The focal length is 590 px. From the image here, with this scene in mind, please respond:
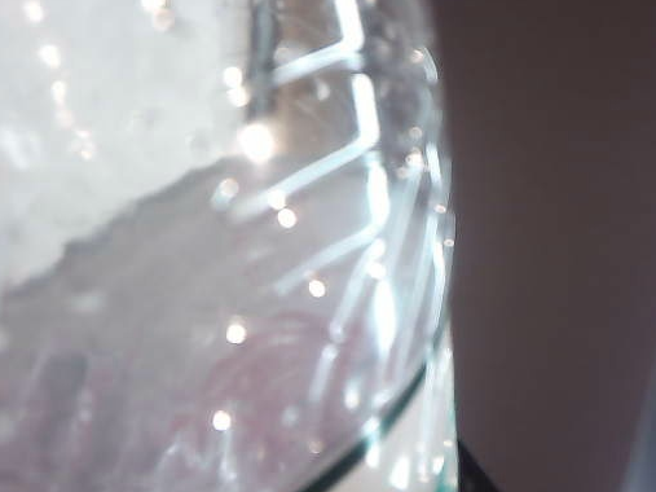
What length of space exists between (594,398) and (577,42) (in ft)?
0.991

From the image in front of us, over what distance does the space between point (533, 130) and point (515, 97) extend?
0.099 feet

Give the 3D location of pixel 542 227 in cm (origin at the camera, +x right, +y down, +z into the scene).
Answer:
(18.1, -1.6, 49.0)

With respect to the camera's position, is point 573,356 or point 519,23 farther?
point 573,356

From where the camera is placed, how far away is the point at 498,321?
528 millimetres

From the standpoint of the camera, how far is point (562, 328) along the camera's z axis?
0.509m

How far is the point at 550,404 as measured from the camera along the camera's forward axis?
53.2cm

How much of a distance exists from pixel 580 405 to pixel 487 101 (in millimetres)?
281

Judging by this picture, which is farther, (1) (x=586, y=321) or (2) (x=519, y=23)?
(1) (x=586, y=321)

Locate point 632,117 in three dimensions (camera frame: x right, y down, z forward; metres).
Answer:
(0.234, -0.099, 0.446)

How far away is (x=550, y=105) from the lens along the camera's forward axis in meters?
0.464

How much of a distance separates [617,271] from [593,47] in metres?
0.181

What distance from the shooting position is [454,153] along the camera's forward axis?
1.646ft

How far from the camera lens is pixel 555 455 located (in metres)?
0.543

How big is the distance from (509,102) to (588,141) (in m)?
0.069

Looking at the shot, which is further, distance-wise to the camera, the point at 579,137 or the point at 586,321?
the point at 586,321

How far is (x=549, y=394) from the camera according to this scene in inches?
20.87

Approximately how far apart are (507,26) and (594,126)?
104 mm

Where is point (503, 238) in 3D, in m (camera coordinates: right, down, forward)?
(0.152, -0.006, 0.505)

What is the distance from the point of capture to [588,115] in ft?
1.495

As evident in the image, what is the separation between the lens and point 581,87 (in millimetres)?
452
